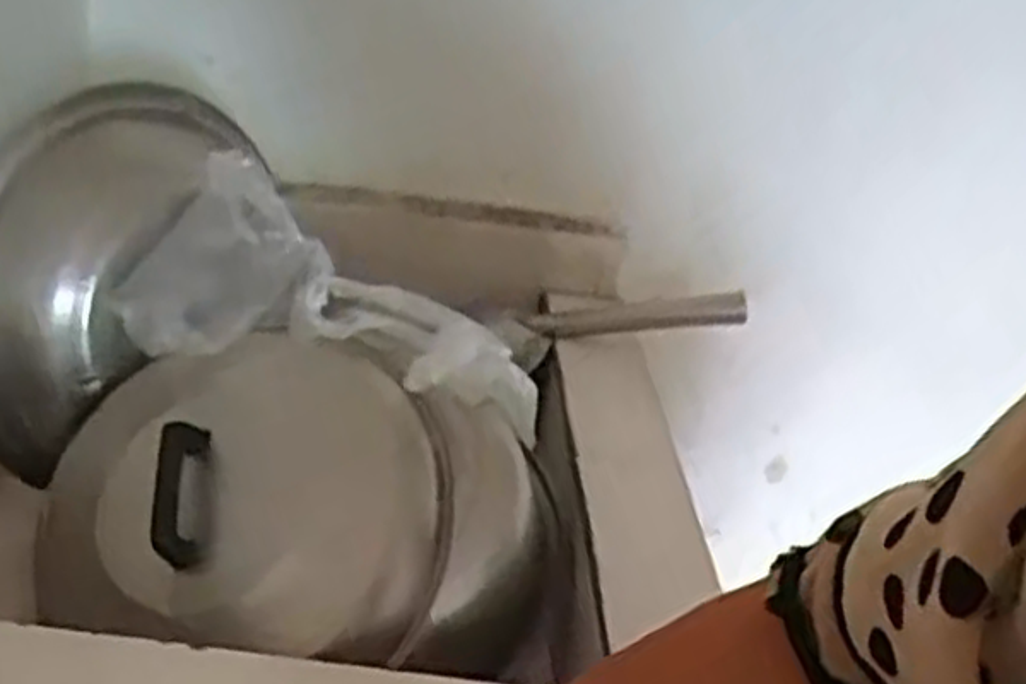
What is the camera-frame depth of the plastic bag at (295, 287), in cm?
84.7
